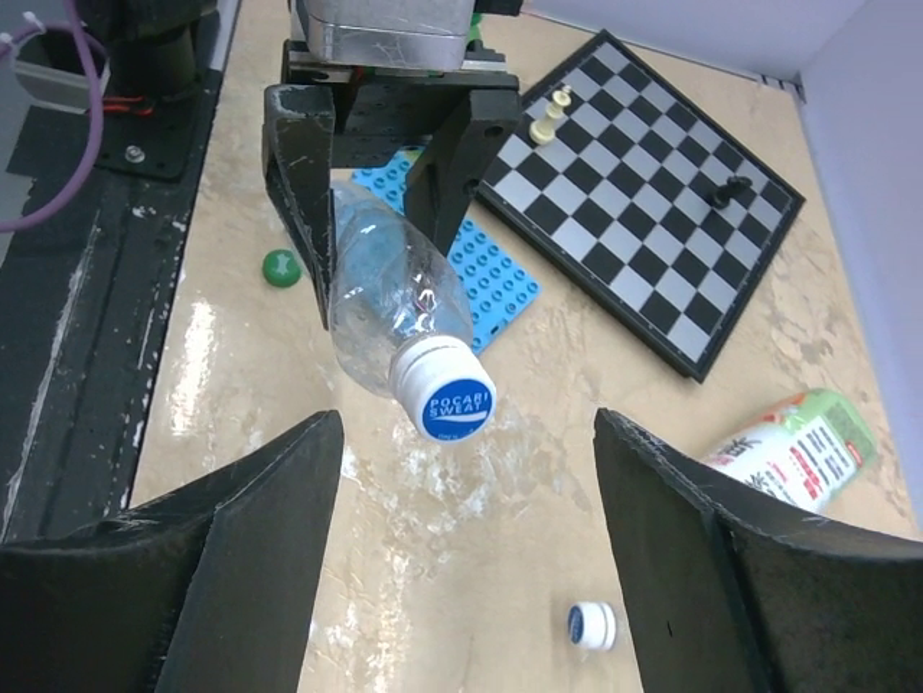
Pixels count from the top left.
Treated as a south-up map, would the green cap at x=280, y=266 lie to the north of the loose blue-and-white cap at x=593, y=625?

No

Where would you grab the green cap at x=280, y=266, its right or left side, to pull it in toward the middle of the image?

Right

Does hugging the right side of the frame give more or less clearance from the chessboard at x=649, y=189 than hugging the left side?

Less

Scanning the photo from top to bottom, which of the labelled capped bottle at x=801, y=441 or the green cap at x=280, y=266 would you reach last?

The labelled capped bottle

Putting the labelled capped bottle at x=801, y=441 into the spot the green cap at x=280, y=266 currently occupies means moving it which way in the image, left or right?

Left

